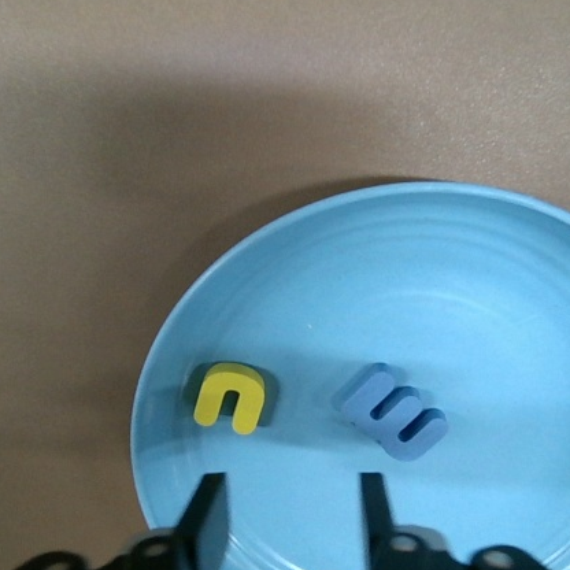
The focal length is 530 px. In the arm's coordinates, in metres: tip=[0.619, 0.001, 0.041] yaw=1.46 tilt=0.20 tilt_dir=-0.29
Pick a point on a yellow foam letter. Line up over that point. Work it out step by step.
Yellow foam letter: at (229, 377)
Spot straight below the gripper: (302, 429)
Offset right in the picture ≈ -0.025 m
Offset up in the picture ≈ 0.024 m
Picture right, in the arm's axes = (cos(yaw), sin(yaw)) = (cos(1.46), sin(1.46)) = (0.111, 0.994)
Picture up, in the arm's axes = (-sin(yaw), cos(yaw)) = (-0.994, 0.111)
Move = offset right * picture right + offset up * picture up = -0.025 * (0.111, 0.994) + 0.024 * (-0.994, 0.111) = (-0.027, -0.022) m
Target = tip + move = (0.619, 0.001) + (-0.027, -0.022) = (0.592, -0.021) m
Length of the move = sqrt((-0.027)^2 + (-0.022)^2) = 0.035 m
Lined up before the move (within 0.02 m)? 0.035 >= 0.02, so no
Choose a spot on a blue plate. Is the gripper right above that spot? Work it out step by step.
Blue plate: at (526, 326)
Spot straight below the gripper: (302, 429)
Offset right in the picture ≈ 0.081 m
Offset up in the picture ≈ 0.041 m
Picture right, in the arm's axes = (cos(yaw), sin(yaw)) = (cos(1.46), sin(1.46)) = (0.111, 0.994)
Picture up, in the arm's axes = (-sin(yaw), cos(yaw)) = (-0.994, 0.111)
Move = offset right * picture right + offset up * picture up = 0.081 * (0.111, 0.994) + 0.041 * (-0.994, 0.111) = (-0.032, 0.085) m
Target = tip + move = (0.619, 0.001) + (-0.032, 0.085) = (0.587, 0.086) m
Length of the move = sqrt((-0.032)^2 + 0.085^2) = 0.091 m
Lined up (within 0.02 m)? 0.091 >= 0.02, so no
